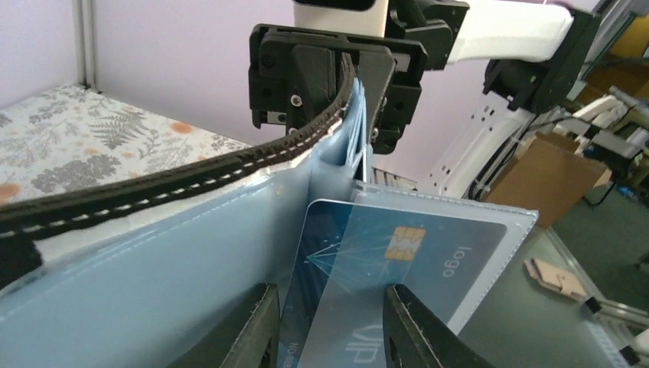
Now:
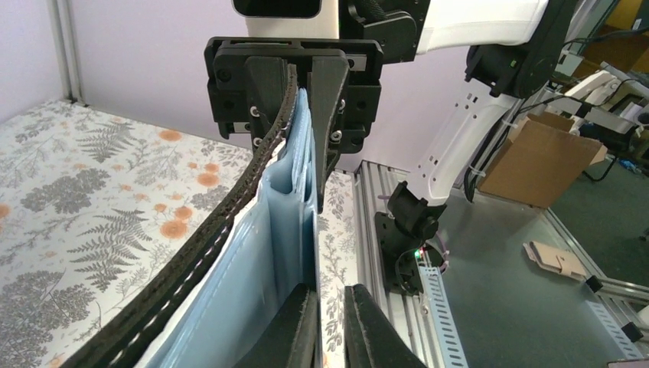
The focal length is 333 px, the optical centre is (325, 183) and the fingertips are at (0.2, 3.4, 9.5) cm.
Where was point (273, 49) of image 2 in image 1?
[320, 40]
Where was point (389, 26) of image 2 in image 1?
[428, 33]
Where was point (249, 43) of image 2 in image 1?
[295, 32]
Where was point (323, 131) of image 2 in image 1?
[371, 122]
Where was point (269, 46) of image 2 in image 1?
[315, 37]
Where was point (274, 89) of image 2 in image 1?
[320, 78]
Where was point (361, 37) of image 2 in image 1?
[406, 39]
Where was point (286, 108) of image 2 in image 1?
[346, 89]
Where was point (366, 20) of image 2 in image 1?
[407, 25]
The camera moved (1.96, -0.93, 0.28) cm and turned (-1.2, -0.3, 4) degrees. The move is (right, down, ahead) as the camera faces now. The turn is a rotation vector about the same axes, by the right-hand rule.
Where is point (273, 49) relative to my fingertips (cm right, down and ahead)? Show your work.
In image 1: (320, 40)
Lens distortion: small
Corrected for the turn = (320, 40) rotated by (1.2, 0.3, -4) degrees = (311, 32)
Disparity in x = 311 − 273 = 38 px
Pixels from centre = 311 − 325 = -14 px
Depth = (focal length × move right − pixels from centre × move ahead) / disparity = (333 × 1.96 − (-14) × 0.28) / 38 = (652.68 − (-3.92)) / 38 = 656.6 / 38 = 17.3 cm
Right of the camera = (x − centre x) × depth / focal length = (273 − 325) × 17.3 / 333 = -2.7 cm
Down from the camera = (y − centre y) × depth / focal length = (49 − 183) × 17.3 / 333 = -7.0 cm
From the fingertips = (right, down, depth) − fingertips = (-2.7, -7.0, 17.3) − (0.2, 3.4, 9.5) = (-2.9, -10.4, 7.8) cm
Is that point where the fingertips would close? no
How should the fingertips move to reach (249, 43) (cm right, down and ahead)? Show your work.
In image 1: (295, 32)
Lens distortion: small
Corrected for the turn = (295, 32) rotated by (1.2, 0.3, -4) degrees = (286, 26)
Disparity in x = 286 − 249 = 37 px
Pixels from centre = 286 − 325 = -39 px
Depth = (focal length × move right − pixels from centre × move ahead) / disparity = (333 × 1.96 − (-39) × 0.28) / 37 = (652.68 − (-10.92)) / 37 = 663.6 / 37 = 17.9 cm
Right of the camera = (x − centre x) × depth / focal length = (249 − 325) × 17.9 / 333 = -4.1 cm
Down from the camera = (y − centre y) × depth / focal length = (43 − 183) × 17.9 / 333 = -7.5 cm
From the fingertips = (right, down, depth) − fingertips = (-4.1, -7.5, 17.9) − (0.2, 3.4, 9.5) = (-4.3, -10.9, 8.4) cm
Is that point where the fingertips would close? no
